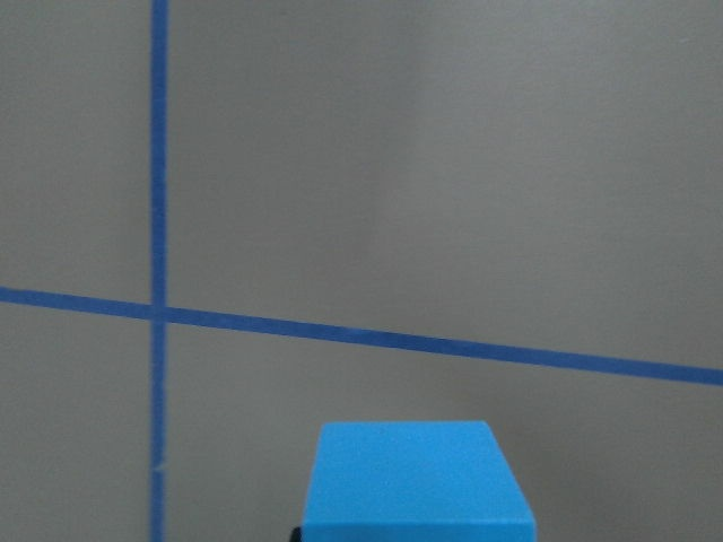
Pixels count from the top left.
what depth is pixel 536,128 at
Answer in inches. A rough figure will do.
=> around 12 inches
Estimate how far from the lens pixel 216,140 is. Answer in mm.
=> around 319 millimetres
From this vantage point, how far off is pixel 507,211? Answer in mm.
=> around 311 millimetres
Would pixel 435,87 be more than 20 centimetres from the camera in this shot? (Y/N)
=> Y
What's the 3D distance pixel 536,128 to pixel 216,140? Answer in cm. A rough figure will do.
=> around 19 centimetres
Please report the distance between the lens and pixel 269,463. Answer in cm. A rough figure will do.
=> around 34 centimetres
